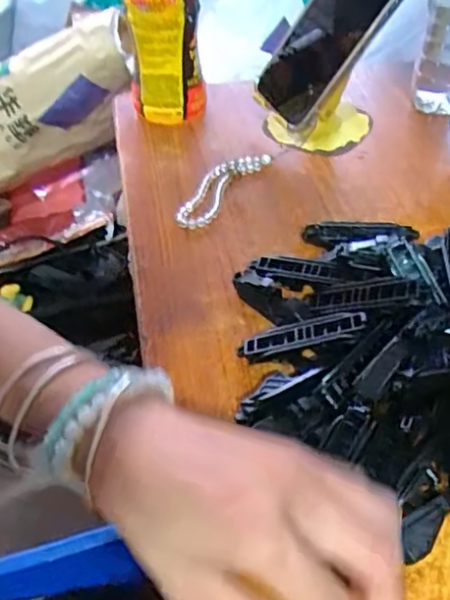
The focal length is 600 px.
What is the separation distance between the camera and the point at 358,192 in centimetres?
48.5

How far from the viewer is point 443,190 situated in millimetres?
473

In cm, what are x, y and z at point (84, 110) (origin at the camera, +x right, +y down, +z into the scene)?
(-18.3, -24.7, 76.1)

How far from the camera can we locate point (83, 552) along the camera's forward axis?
0.60 m

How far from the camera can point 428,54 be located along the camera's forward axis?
0.53 metres

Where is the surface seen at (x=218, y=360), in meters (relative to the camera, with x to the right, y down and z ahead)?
(-0.004, 0.037, 0.373)

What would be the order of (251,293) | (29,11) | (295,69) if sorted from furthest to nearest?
1. (29,11)
2. (295,69)
3. (251,293)

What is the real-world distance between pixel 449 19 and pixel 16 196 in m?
0.75

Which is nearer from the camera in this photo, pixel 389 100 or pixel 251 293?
pixel 251 293

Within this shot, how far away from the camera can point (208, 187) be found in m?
0.48

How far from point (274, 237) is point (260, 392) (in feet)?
0.48

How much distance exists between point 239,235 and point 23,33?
99.2cm

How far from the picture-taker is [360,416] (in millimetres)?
308

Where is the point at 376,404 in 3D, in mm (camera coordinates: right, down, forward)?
(80, 54, 318)

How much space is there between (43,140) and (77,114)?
8.4cm

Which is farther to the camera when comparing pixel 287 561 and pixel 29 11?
pixel 29 11

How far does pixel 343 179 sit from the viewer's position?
499mm

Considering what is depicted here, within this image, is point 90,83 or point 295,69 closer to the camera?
point 295,69

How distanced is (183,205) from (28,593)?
412 mm

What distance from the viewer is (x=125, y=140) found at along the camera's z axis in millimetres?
538

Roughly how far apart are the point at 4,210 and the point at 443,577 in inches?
31.43

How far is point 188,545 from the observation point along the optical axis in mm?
219

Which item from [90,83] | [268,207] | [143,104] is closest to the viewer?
[268,207]
